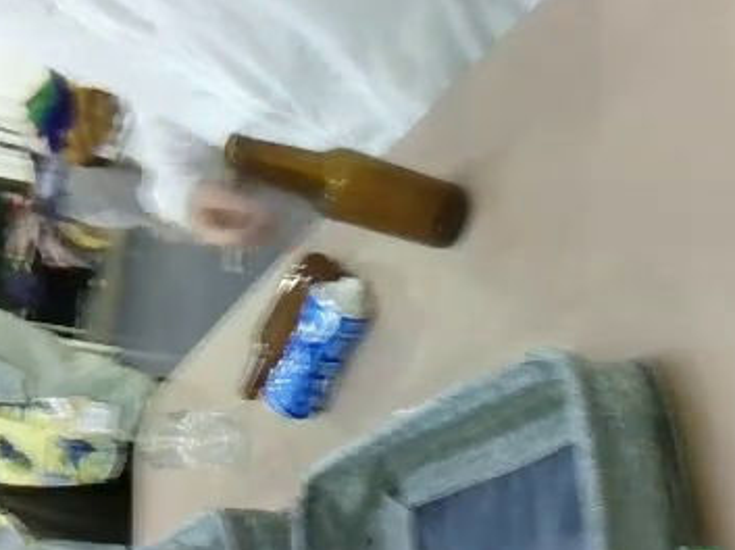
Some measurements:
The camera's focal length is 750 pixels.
lens-to-pixel (517, 428) distance: 458 millimeters
front-most of pixel (263, 132), pixel (604, 419): Pixel (604, 419)
range to pixel (146, 286): 4834 millimeters
pixel (496, 259) camera range: 537 millimeters
